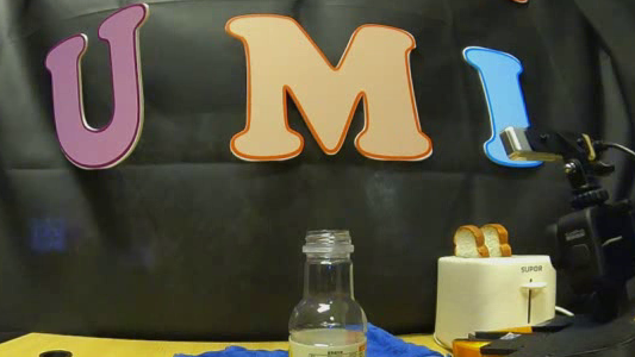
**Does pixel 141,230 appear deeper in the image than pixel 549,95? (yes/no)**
No.

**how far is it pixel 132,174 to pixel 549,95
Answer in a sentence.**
That's roughly 0.952 m.

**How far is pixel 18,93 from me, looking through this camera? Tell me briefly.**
0.635 m.

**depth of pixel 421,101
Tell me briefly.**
Approximately 0.736 m.

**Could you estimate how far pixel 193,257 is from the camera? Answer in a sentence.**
It's about 0.634 m away.

